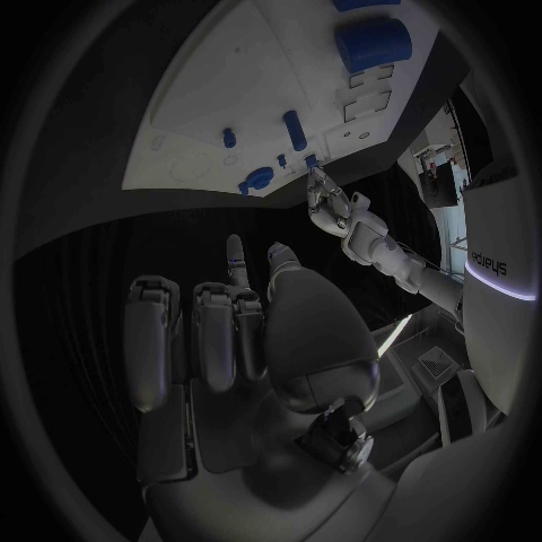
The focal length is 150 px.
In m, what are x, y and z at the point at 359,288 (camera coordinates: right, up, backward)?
(0.729, -0.113, -1.070)

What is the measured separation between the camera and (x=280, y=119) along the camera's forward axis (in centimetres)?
14.1

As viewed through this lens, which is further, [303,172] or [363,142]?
[303,172]

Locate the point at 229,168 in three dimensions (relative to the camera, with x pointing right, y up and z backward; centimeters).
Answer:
(-6.6, 14.3, -23.7)

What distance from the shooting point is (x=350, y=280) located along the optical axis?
3.497 ft

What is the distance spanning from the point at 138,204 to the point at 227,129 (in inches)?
7.69

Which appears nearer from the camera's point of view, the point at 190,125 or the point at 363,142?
the point at 190,125

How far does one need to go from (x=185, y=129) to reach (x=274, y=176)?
0.270m

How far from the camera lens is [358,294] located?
3.531 ft

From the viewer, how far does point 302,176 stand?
41.9 cm

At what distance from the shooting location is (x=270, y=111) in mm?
125

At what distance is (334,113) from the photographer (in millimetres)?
162

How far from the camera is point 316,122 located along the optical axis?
179mm

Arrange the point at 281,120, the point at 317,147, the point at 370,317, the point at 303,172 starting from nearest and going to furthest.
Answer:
the point at 281,120
the point at 317,147
the point at 303,172
the point at 370,317

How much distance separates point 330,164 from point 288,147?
0.678 ft

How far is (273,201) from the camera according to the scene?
2.000ft

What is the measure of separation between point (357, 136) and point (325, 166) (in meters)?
0.162

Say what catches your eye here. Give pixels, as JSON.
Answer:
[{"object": "board", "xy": [226, 101]}]
